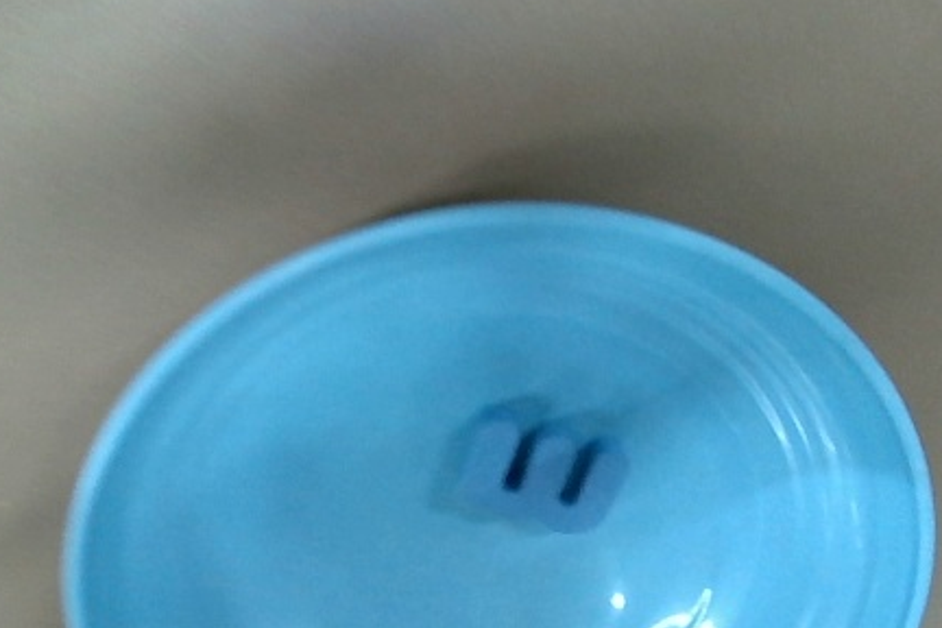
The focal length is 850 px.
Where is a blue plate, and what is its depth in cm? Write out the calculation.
Position in the image: (238, 443)
Opposite edges: (89, 461), (933, 567)
Size in the image = √((933 − 89)² + (567 − 461)²) = 851 px
Physical size ≈ 18.6 cm
Distance = focal length × physical size ÷ size in the image = 850 × 18.6 ÷ 851 = 18.6 cm
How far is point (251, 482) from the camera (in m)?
0.20
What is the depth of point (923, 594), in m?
0.19
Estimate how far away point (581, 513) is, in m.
0.20
